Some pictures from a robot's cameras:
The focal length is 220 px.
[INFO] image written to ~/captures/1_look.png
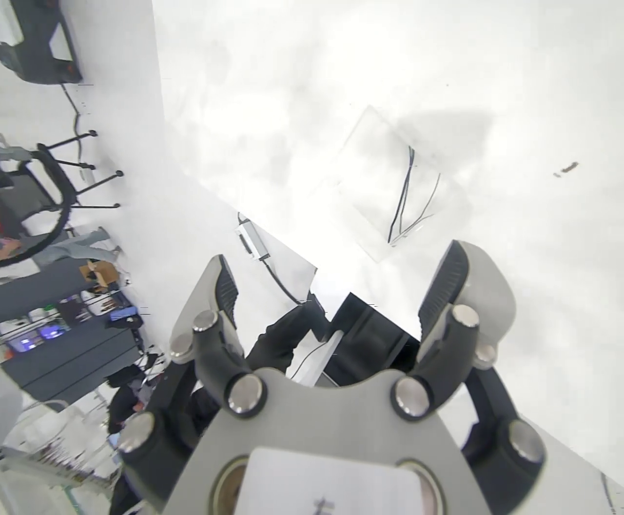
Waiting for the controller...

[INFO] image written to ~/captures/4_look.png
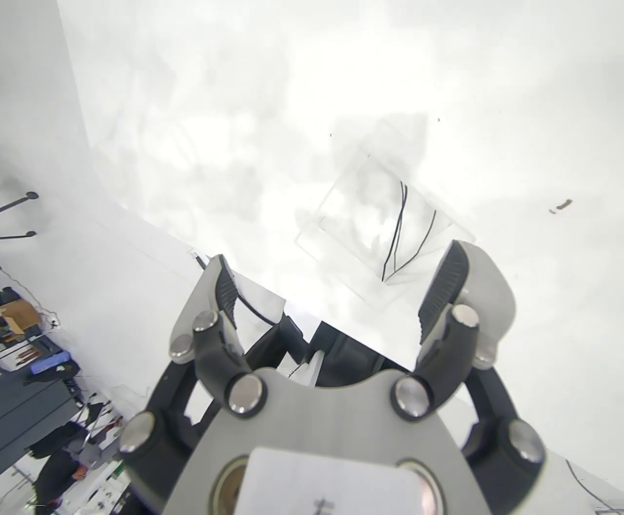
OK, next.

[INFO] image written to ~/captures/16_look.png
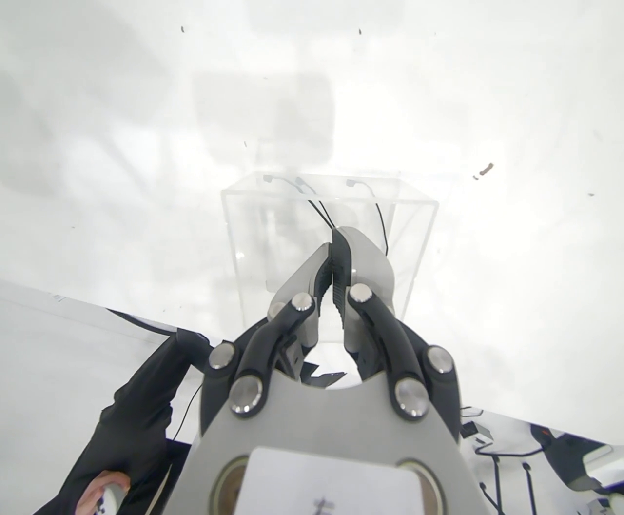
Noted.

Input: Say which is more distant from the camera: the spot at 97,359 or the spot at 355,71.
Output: Probably the spot at 97,359.
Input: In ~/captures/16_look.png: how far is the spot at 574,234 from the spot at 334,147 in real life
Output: About 7.1 inches apart.
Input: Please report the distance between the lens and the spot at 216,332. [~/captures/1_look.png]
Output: Approximately 3.0 inches.
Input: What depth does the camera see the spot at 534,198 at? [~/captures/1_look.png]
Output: I'd say 6.2 inches.
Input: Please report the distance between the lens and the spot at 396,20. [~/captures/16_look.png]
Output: Around 3.9 inches.
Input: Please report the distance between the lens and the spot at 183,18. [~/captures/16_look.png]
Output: Estimated at 3.7 inches.
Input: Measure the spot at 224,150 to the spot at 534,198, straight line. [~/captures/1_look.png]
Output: The distance is about 13.7 inches.
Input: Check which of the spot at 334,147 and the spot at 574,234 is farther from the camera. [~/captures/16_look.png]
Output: Farther: the spot at 574,234
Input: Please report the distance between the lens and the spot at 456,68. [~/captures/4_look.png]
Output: About 5.3 inches.
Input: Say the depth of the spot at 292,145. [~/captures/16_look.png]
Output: 4.7 inches, roughly.
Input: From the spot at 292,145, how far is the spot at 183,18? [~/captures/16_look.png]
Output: They're about 2.6 inches apart.
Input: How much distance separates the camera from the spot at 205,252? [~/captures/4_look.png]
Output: 11.2 inches.
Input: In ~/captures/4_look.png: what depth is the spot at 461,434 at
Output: 46.7 inches, roughly.
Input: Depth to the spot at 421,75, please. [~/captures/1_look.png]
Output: The camera is 6.5 inches from the spot at 421,75.
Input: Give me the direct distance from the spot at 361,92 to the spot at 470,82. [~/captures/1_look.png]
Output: Roughly 3.3 inches.
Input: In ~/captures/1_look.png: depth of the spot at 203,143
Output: 12.7 inches or so.
